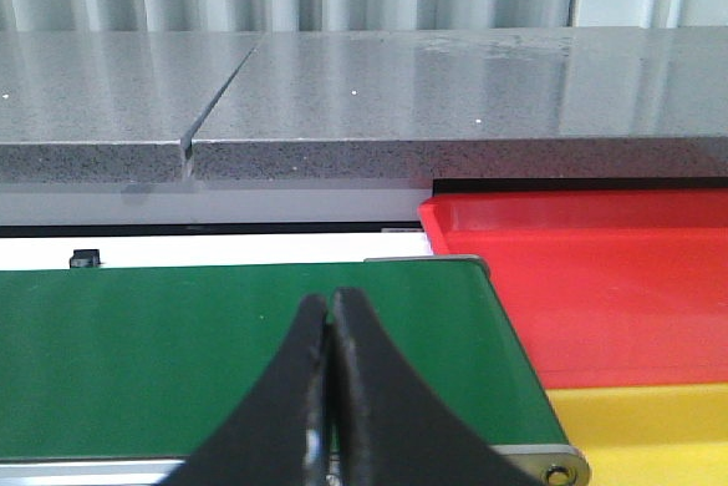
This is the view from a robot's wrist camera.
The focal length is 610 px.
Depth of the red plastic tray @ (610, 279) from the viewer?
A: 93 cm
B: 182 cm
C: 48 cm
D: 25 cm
C
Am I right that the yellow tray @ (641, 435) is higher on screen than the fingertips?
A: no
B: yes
A
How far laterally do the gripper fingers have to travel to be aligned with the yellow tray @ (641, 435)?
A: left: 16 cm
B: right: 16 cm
B
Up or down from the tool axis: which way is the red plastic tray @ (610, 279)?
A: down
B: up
A
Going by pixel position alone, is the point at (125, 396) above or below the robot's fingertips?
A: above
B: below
B
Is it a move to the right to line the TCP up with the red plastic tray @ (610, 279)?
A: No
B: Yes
B
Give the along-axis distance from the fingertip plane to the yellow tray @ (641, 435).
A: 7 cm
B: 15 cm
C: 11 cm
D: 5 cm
B
